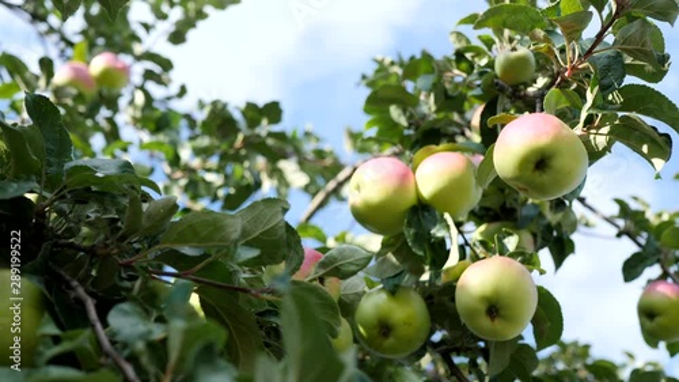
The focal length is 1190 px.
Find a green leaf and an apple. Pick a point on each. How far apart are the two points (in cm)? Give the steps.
Green leaf: pixel (50, 136), depth ≈ 90.1 cm
Apple: pixel (539, 157), depth ≈ 97.6 cm
Offset across the image ≈ 38.4 cm
Depth offset = 97.6 - 90.1 = 7.5 cm
Distance = √(offset across the image² + depth offset²) = √(38.4² + 7.5²) = 39.1 cm
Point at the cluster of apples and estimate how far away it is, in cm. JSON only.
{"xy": [94, 74], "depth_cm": 191.8}
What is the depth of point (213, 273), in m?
0.892
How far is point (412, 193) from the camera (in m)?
1.148
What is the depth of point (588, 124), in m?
1.045
